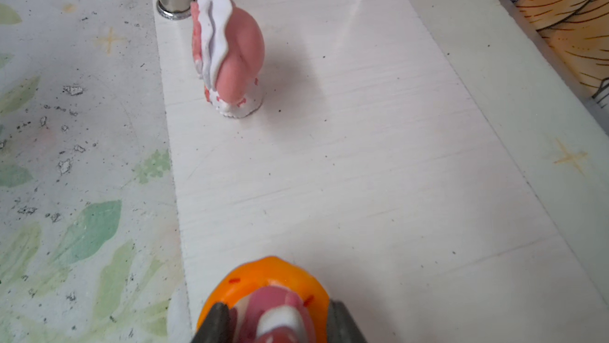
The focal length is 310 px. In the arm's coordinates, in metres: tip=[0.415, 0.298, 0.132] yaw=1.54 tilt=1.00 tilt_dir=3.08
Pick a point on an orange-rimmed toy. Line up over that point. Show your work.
Orange-rimmed toy: pixel (274, 282)
Where the gripper would land: (272, 320)
Error right in the picture ≈ 0.002 m
Error up in the picture ≈ 0.012 m
Picture right, in the arm's axes = (cos(yaw), sin(yaw)) = (cos(1.54), sin(1.54)) = (0.031, 1.000)
Picture up, in the arm's axes = (-sin(yaw), cos(yaw)) = (-1.000, 0.031)
Move = error right * picture right + error up * picture up = 0.002 * (0.031, 1.000) + 0.012 * (-1.000, 0.031) = (-0.012, 0.002) m
Goal = tip + move = (0.415, 0.298) + (-0.012, 0.002) = (0.403, 0.300) m
Distance to move = sqrt((-0.012)^2 + 0.002^2) = 0.012 m
Lined up to begin with (within 0.02 m)? 0.012 < 0.02, so yes
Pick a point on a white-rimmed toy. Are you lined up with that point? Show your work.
White-rimmed toy: pixel (230, 50)
Where the gripper would land: (272, 320)
Error right in the picture ≈ -0.019 m
Error up in the picture ≈ 0.103 m
Picture right, in the arm's axes = (cos(yaw), sin(yaw)) = (cos(1.54), sin(1.54)) = (0.031, 1.000)
Picture up, in the arm's axes = (-sin(yaw), cos(yaw)) = (-1.000, 0.031)
Move = error right * picture right + error up * picture up = -0.019 * (0.031, 1.000) + 0.103 * (-1.000, 0.031) = (-0.104, -0.016) m
Goal = tip + move = (0.415, 0.298) + (-0.104, -0.016) = (0.311, 0.282) m
Distance to move = sqrt((-0.104)^2 + (-0.016)^2) = 0.105 m
Lined up (within 0.02 m)? 0.105 >= 0.02, so no
